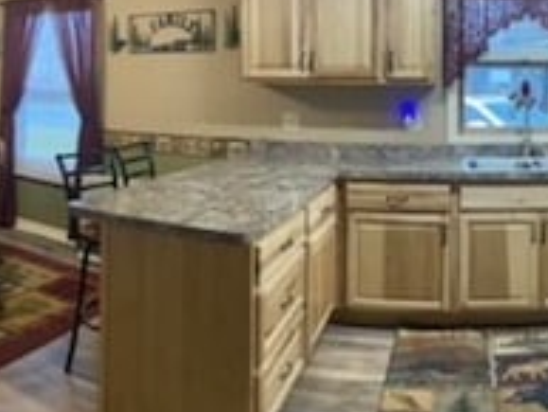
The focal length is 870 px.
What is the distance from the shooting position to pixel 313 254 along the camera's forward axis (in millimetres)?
3756

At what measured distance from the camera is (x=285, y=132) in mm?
5191

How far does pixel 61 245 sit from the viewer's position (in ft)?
21.9

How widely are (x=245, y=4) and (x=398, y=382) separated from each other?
228 centimetres

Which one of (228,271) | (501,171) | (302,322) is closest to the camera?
(228,271)

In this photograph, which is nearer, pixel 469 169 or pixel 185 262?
pixel 185 262

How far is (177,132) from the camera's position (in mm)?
5842

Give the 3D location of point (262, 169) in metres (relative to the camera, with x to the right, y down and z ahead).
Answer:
(-0.04, -0.19, 4.49)

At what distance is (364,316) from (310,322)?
0.71m

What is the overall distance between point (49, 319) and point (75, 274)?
3.33ft

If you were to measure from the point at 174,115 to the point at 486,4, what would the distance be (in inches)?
87.4

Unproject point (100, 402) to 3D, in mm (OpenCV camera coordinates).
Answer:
(-568, 666, 3170)

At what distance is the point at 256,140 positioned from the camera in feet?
17.4

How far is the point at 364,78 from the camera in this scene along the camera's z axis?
15.0ft

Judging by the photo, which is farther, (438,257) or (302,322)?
(438,257)

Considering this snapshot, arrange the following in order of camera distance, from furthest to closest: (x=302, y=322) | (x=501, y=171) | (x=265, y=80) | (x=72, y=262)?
(x=72, y=262) → (x=265, y=80) → (x=501, y=171) → (x=302, y=322)

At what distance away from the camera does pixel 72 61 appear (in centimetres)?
655

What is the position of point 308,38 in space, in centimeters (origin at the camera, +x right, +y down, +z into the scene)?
(19, -88, 462)

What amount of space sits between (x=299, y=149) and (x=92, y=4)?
213cm

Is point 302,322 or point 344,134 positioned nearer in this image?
point 302,322

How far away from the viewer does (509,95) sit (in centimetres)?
482

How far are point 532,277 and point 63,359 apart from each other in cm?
219

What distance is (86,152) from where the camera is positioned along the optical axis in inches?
255
